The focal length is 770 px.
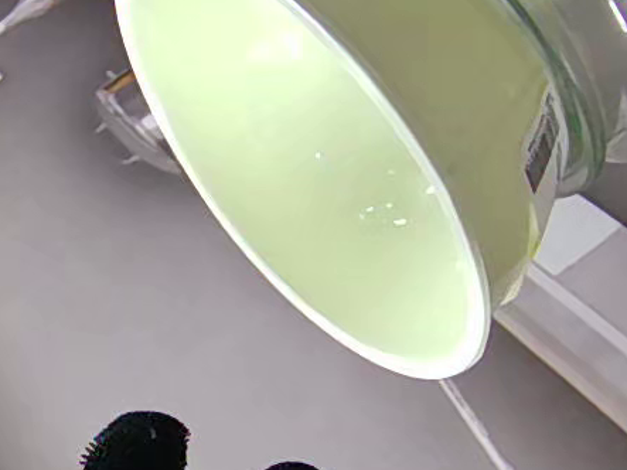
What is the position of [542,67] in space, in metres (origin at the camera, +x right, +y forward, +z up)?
(0.040, 0.155, 0.030)

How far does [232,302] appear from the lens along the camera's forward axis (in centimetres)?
53.9

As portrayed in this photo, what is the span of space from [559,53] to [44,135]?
1.784 feet

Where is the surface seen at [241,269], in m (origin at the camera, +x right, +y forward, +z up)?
(-0.053, 0.550, -0.025)

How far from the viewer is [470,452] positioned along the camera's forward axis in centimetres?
47.8

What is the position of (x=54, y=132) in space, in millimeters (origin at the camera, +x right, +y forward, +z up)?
(-215, 628, 85)

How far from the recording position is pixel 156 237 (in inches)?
22.43

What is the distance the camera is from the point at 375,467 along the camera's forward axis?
0.477 m

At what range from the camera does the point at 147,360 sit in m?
0.523

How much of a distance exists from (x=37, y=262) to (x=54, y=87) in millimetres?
169

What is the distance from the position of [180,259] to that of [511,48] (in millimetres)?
432

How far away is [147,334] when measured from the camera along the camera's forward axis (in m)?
0.531

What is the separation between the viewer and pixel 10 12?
0.708 meters

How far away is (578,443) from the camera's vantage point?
474 mm

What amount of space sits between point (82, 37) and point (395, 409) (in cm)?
42.2

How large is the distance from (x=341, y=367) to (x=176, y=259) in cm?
14.5

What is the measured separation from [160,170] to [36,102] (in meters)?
0.142

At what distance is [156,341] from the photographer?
52.9 centimetres
